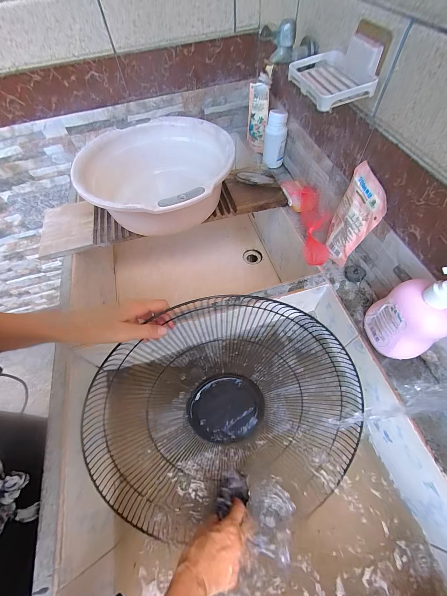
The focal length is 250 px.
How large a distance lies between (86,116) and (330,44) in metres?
0.607

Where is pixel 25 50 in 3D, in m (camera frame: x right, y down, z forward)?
(-0.430, -0.538, 0.536)

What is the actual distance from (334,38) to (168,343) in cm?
60.3

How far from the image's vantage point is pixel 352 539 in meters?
0.377

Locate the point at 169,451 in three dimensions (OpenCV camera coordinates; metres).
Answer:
(-0.096, 0.275, 0.442)

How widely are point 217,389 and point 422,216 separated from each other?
40.4 centimetres

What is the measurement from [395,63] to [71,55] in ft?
2.192

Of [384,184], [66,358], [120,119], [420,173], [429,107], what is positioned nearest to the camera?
[429,107]

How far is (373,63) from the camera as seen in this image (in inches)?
12.93

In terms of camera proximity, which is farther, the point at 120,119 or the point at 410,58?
the point at 120,119

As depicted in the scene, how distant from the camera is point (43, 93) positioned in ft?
1.967

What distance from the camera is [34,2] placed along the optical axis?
0.491 meters

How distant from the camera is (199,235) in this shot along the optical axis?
798 millimetres

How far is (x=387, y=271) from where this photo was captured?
41.1cm

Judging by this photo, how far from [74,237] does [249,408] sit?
1.692 ft

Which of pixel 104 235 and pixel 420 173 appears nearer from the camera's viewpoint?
pixel 420 173

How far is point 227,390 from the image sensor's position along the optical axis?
44.4 cm

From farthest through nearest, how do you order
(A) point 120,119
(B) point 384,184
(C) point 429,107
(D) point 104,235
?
(A) point 120,119 > (D) point 104,235 > (B) point 384,184 > (C) point 429,107

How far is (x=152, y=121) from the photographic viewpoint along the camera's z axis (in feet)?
1.873

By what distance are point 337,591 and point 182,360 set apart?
41.2cm

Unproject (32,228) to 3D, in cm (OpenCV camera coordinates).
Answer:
(-65.7, -23.9, 84.9)

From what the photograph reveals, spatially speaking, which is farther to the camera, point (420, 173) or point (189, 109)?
point (189, 109)

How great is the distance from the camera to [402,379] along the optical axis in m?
0.375
